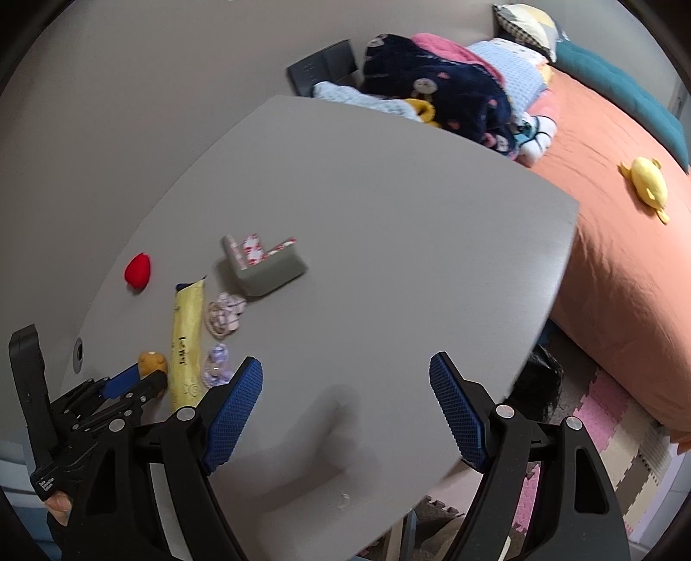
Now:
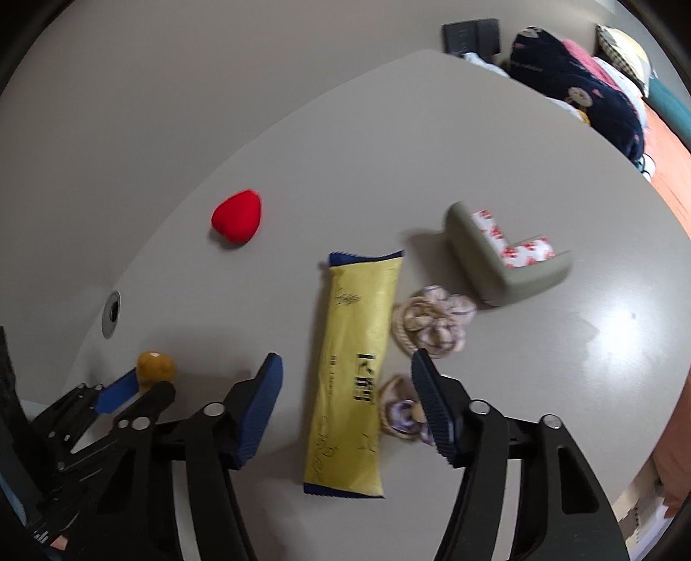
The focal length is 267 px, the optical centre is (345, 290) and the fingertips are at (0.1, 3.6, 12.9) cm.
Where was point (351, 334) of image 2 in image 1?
[177, 328]
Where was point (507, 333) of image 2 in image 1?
[270, 313]
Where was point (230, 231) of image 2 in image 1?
[133, 282]
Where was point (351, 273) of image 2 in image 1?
[179, 294]
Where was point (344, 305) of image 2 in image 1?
[176, 312]
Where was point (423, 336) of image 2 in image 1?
[215, 323]
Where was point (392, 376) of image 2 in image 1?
[208, 351]
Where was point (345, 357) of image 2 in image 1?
[176, 341]
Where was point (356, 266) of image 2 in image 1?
[181, 290]
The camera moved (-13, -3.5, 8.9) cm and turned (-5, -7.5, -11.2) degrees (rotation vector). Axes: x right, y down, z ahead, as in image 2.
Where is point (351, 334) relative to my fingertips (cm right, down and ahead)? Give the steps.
Same point in image 1: (177, 328)
Lens distortion: too large to triangulate
Estimated depth ~ 13.6 cm
Right of the camera = (x - centre x) * depth / focal length = (351 - 345) * 13.6 / 267 = 0.3 cm
Down from the camera = (y - centre y) * depth / focal length = (334 - 290) * 13.6 / 267 = 2.2 cm
Offset = (right, down, depth) - fingertips = (0.3, 2.2, 13.6) - (0.1, 3.6, 12.9) = (0.2, -1.4, 0.7) cm
Would the fingertips close on that exact spot? maybe
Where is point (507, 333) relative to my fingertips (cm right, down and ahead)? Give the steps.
Same point in image 1: (270, 313)
Lens distortion: too large to triangulate
Estimated depth ~ 13.4 cm
Right of the camera ~ 9.5 cm
Down from the camera ~ 2.5 cm
Offset = (right, down, depth) - fingertips = (9.5, 2.5, 13.4) - (0.1, 3.6, 12.9) = (9.4, -1.1, 0.5) cm
Would the fingertips close on that exact spot? no
